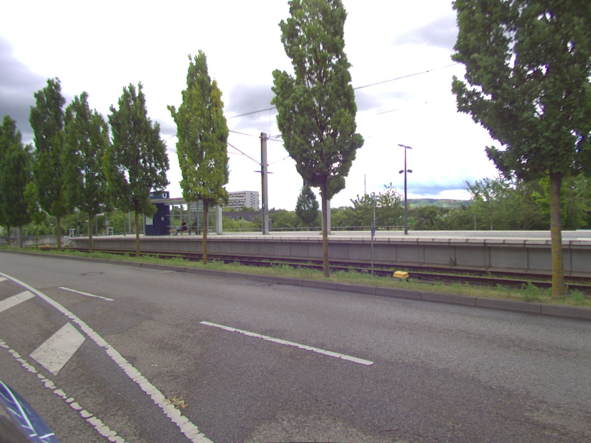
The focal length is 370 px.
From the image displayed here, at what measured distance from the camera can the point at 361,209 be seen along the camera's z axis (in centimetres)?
3236

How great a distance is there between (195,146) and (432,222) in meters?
33.7

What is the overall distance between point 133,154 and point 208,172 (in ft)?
17.9

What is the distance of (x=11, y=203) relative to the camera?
3200 centimetres

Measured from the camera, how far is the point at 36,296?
8299 millimetres

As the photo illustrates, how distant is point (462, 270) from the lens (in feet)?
40.2

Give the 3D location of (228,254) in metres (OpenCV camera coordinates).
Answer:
(-4.02, 1.93, 22.52)

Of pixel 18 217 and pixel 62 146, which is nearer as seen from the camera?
pixel 62 146

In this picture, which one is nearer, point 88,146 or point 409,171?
point 409,171

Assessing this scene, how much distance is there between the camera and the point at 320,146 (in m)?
11.7

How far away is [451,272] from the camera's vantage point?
40.6 ft

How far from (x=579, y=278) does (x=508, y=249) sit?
2576 millimetres

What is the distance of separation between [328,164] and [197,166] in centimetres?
623

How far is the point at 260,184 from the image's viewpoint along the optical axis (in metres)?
23.6

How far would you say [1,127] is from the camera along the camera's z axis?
119 feet

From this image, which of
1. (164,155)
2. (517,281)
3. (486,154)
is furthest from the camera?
(164,155)

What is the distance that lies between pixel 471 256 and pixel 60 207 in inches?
981

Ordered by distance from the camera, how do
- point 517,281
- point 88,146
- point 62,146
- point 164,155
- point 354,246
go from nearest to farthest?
point 517,281 < point 354,246 < point 164,155 < point 88,146 < point 62,146

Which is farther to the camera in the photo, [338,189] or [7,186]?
[7,186]

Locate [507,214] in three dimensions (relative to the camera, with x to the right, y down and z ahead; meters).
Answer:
(15.90, -0.54, 27.05)

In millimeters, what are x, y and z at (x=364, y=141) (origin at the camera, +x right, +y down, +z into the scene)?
(1949, -2183, 10230)

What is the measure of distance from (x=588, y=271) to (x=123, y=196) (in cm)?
1816

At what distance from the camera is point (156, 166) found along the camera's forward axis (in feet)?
59.2
